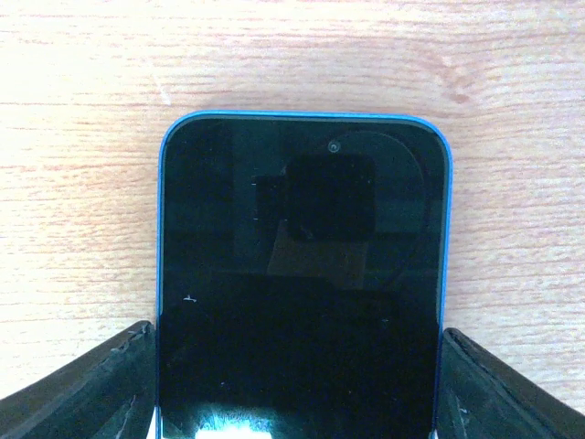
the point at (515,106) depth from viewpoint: 4 inches.
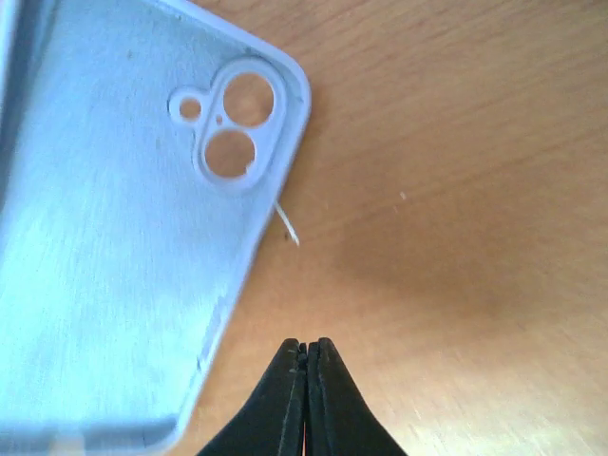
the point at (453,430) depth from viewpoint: 4 inches.
